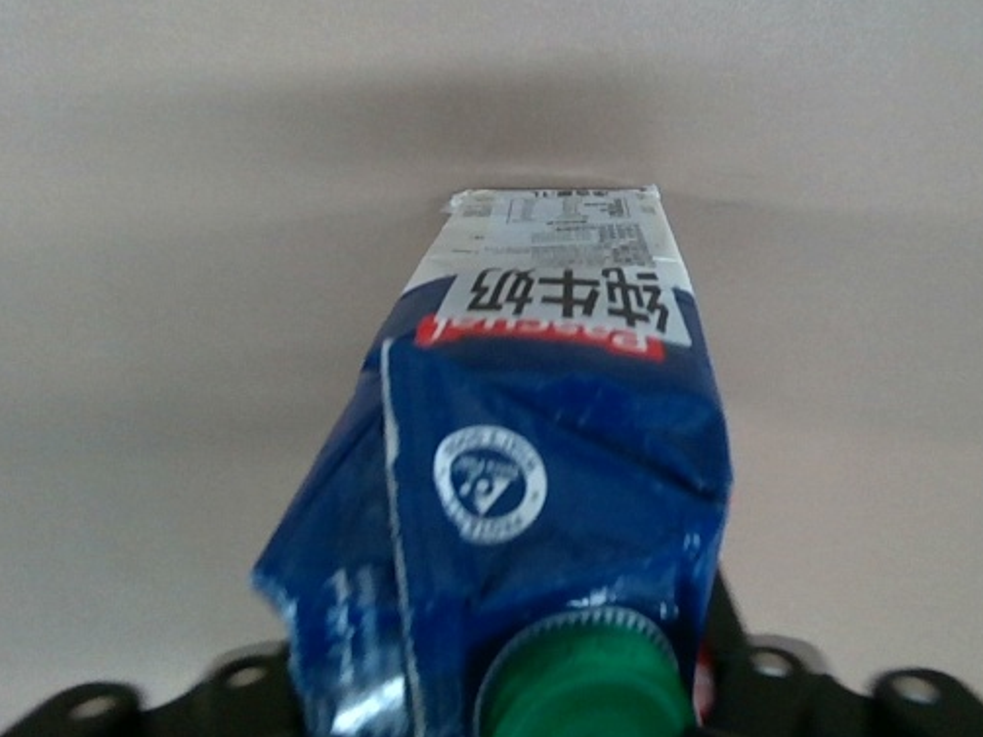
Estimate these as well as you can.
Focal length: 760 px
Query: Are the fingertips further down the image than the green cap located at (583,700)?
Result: No.
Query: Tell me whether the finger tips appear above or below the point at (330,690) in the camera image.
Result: In the camera image, the finger tips are above the point at (330,690).
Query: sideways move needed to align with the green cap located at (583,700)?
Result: Approximately 11 mm to the right.
